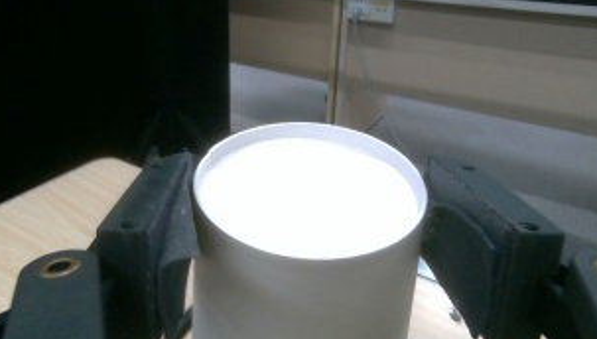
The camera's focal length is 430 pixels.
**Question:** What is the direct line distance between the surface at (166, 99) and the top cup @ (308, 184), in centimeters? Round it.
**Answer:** 133 cm

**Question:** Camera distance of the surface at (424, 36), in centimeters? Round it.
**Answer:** 132 cm

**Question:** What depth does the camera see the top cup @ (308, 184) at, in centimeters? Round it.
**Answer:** 10 cm

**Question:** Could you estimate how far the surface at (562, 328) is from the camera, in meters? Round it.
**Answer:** 0.07 m

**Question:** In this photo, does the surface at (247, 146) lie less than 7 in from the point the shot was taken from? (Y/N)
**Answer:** Y

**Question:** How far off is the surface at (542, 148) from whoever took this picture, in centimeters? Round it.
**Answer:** 166 cm

